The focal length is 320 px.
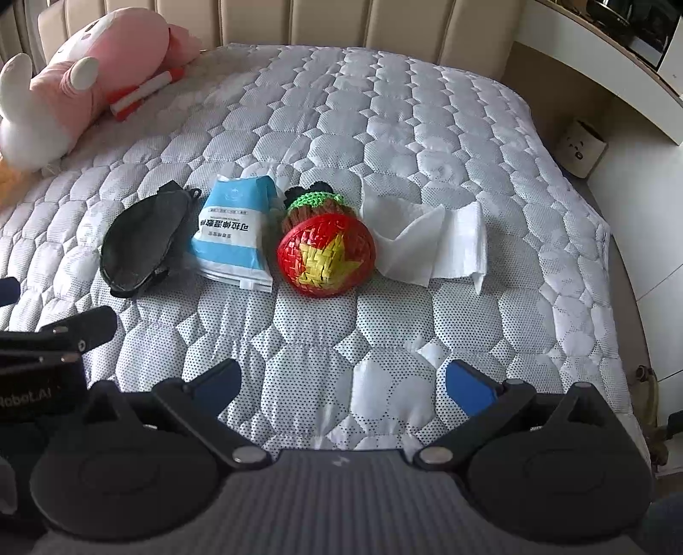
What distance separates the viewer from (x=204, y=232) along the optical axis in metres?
0.249

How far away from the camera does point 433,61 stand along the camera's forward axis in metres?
0.608

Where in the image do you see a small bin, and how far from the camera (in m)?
(583, 147), 1.071 m

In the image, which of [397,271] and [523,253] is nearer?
[397,271]

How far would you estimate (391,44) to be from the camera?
58.6 cm

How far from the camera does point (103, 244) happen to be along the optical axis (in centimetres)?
25.4

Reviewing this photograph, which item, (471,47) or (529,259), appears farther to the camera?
(471,47)

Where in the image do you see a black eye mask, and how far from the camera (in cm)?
[143, 241], 26.9 cm

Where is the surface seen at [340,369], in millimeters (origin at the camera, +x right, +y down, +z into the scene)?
(-3, 64, 249)

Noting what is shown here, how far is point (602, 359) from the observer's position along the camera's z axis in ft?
0.869

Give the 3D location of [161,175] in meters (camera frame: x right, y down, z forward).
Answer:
(-0.235, -0.147, 0.342)

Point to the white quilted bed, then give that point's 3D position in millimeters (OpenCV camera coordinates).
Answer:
(384, 120), at (62, -253, 423)

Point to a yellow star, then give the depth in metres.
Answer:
(327, 252), 0.234 metres

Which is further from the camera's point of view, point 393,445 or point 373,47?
point 373,47

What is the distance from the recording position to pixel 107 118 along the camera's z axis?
0.403m

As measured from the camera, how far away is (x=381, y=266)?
278 mm

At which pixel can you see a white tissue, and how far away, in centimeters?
[431, 241], 30.3 centimeters

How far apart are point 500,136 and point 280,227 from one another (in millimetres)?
410

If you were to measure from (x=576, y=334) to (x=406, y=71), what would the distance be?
0.571 m

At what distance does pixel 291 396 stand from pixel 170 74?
61.6cm

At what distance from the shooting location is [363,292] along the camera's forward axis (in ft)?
0.931
